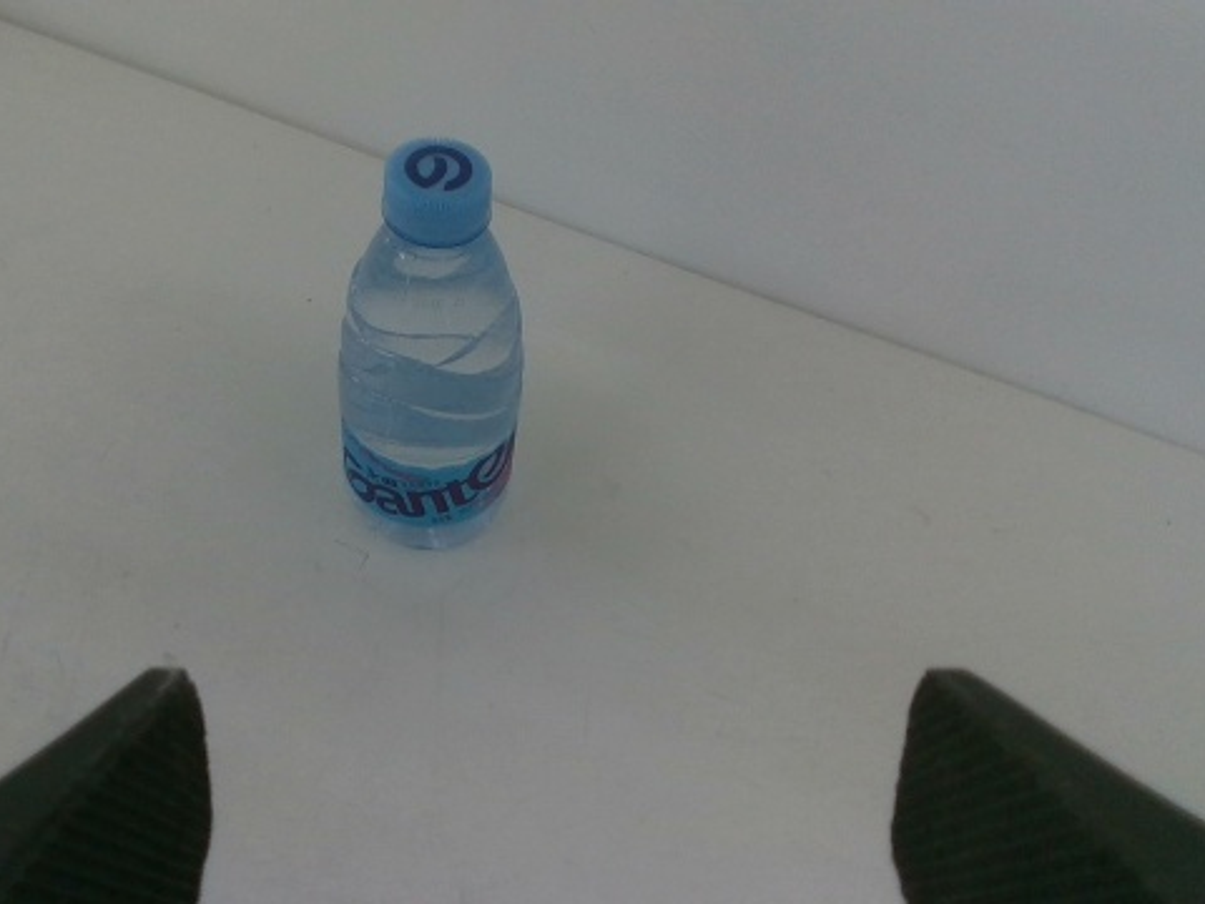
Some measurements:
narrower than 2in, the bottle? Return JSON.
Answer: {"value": false}
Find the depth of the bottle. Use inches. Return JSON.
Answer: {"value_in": 14.2}
